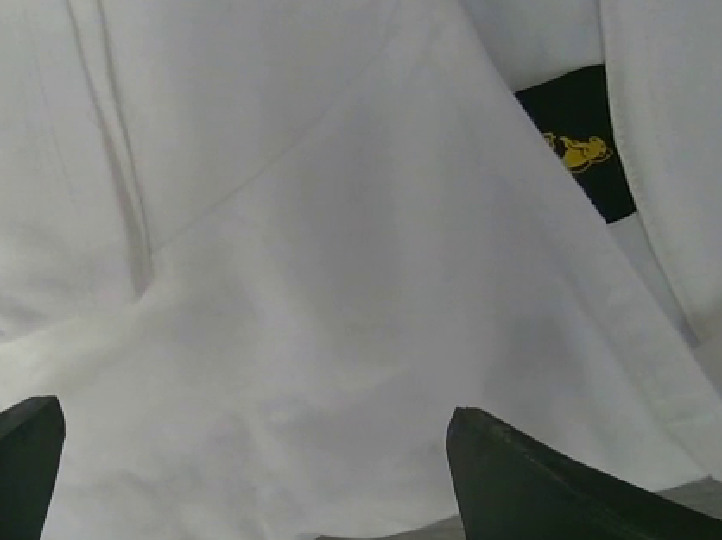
To get to the white cloth @ (216, 187) in this view, which way must the black label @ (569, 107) slide, left or right?
Answer:
Left
Does a forward translation of 5 centimeters carry the gripper's fingertips past the point level with the white cloth @ (216, 187)? Answer yes or no.
Answer:
No
